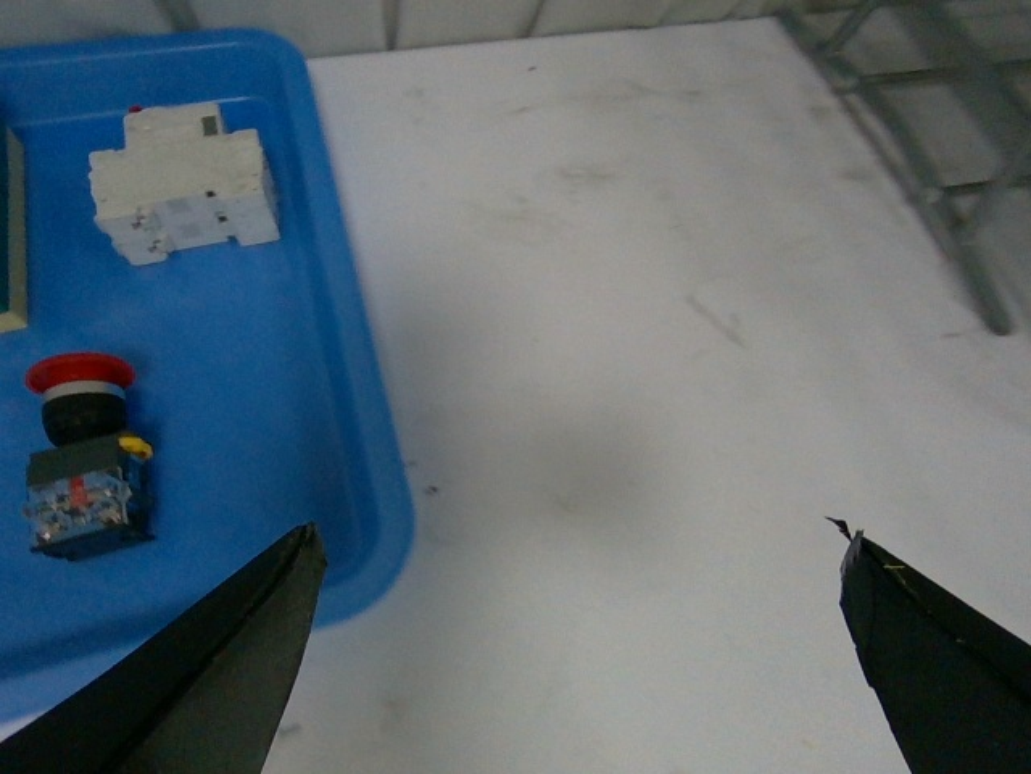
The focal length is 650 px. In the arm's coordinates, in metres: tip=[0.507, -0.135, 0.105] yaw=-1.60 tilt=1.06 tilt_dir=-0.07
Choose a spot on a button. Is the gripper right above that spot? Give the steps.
Button: pixel (82, 444)
Spot straight below the gripper: (487, 680)
Gap right in the picture ≈ -0.161 m
Gap up in the picture ≈ 0.072 m
Picture right, in the arm's axes = (cos(yaw), sin(yaw)) = (cos(-1.60), sin(-1.60)) = (-0.029, -1.000)
Picture up, in the arm's axes = (-sin(yaw), cos(yaw)) = (1.000, -0.029)
Move = gap right * picture right + gap up * picture up = -0.161 * (-0.029, -1.000) + 0.072 * (1.000, -0.029) = (0.077, 0.159) m
Goal = tip + move = (0.507, -0.135) + (0.077, 0.159) = (0.584, 0.024) m
Length of the move = sqrt(0.077^2 + 0.159^2) = 0.177 m
Lined up (within 0.02 m)? 0.177 >= 0.02, so no
